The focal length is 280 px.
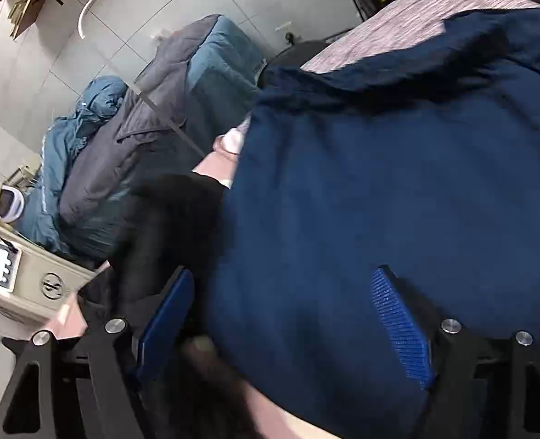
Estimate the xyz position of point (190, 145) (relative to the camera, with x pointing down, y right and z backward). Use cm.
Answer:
(-22.5, -24.7, -83.4)

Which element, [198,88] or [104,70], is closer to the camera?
[198,88]

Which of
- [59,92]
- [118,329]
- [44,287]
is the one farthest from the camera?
[59,92]

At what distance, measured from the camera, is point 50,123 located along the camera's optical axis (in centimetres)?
165.1

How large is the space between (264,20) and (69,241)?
158.2 centimetres

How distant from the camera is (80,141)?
1417 mm

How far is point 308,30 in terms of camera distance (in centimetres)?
108.5

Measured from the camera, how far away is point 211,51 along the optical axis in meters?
0.757

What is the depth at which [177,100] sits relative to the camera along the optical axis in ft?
2.384

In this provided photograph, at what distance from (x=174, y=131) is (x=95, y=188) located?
54.5cm

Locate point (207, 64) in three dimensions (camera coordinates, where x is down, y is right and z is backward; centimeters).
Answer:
(-45.9, -19.2, -74.0)

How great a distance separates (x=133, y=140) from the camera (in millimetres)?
781

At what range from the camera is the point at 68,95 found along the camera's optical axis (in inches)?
56.52

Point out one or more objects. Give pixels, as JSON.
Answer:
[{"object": "screen", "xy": [1, 263]}, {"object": "black jacket", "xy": [162, 227]}, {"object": "dark blue garment", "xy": [441, 194]}]

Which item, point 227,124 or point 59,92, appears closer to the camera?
point 227,124

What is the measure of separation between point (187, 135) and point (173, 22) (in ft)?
2.538

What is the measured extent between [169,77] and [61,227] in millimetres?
1188

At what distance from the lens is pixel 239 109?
2.863 feet
